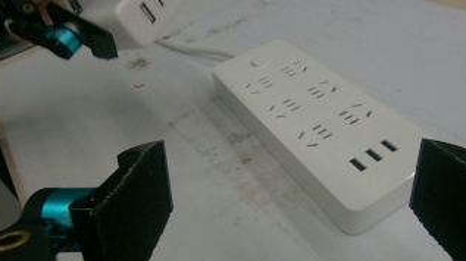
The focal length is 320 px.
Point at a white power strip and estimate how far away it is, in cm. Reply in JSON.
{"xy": [340, 141], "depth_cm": 23.0}
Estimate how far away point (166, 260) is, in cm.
22.0
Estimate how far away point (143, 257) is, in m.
0.088
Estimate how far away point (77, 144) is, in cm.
31.8
